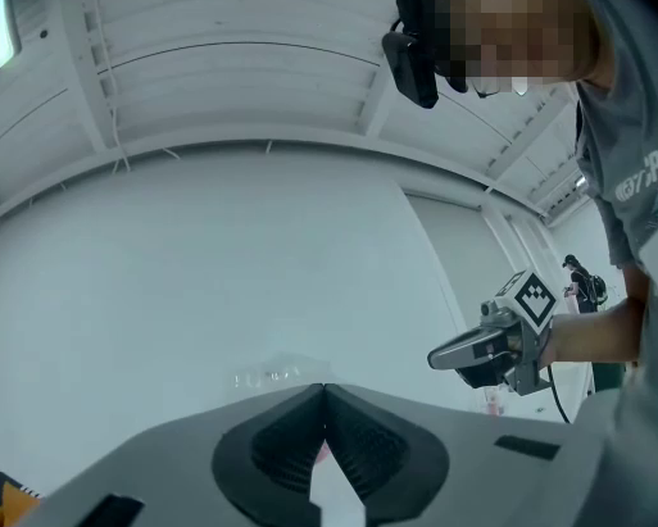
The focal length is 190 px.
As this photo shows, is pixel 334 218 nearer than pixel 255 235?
No

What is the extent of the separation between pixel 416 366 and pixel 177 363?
91.3cm

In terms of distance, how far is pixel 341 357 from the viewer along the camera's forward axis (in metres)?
0.654

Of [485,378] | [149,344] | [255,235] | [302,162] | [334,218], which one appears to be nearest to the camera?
[485,378]

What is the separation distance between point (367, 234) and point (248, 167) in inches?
31.80

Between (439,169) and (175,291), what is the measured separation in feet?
7.421

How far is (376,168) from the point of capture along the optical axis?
4.530 ft

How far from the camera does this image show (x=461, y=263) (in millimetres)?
1313

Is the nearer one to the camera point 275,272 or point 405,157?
point 275,272

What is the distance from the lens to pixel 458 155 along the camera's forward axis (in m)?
1.632

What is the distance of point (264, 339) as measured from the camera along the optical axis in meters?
0.626

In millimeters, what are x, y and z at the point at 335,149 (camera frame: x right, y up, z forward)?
(51, 872, 1392)

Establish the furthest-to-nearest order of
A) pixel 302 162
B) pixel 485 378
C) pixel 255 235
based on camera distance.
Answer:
pixel 302 162 → pixel 255 235 → pixel 485 378

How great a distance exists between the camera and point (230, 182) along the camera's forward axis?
97.8cm

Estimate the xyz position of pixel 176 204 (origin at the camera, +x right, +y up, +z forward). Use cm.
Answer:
(-77.2, 32.5, 83.1)

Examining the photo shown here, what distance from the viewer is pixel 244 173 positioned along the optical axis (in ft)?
3.406

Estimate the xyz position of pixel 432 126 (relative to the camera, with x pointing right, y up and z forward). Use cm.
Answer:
(84.6, 115.5, 135.4)

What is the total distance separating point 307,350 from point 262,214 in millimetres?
659

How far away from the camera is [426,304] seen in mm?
856

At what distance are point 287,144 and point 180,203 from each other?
2.777 ft

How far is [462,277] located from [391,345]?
0.906 meters

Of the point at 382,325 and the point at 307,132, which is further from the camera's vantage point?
the point at 307,132

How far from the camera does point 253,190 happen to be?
0.982m
